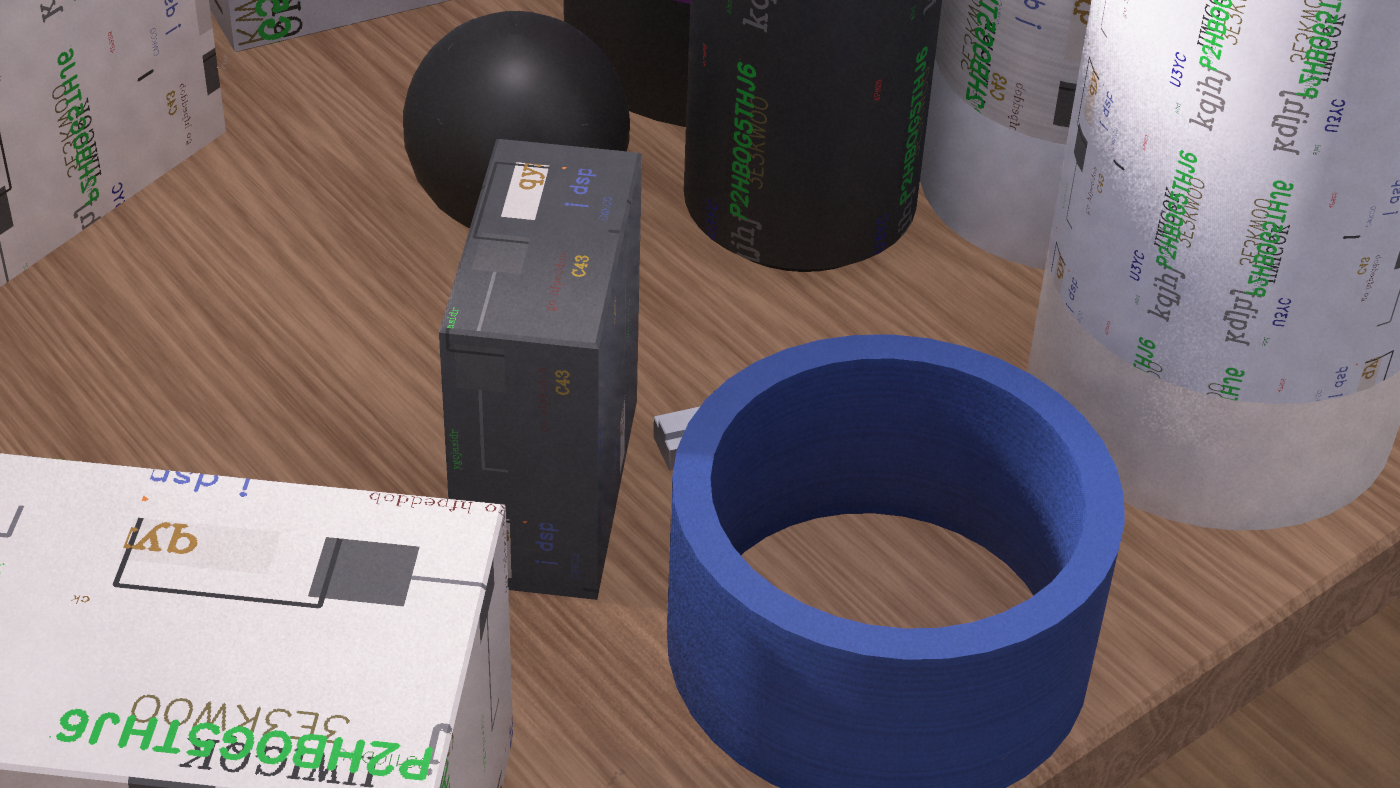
From the look of it, pixel (1117,528) is 47.3 centimetres from the camera.
Between pixel (993,662) and the ball located at (507,100), the lens is nearest to pixel (993,662).
Measured from the camera, the box located at (546,356) is 46.9 centimetres away.
Pixel (24,627) sits 41.6 centimetres from the camera.
Looking through the camera, pixel (1343,597) is about 54.0 centimetres away.
A straight line from pixel (24,627) to the ball located at (507,100) would be 20.0 centimetres long.
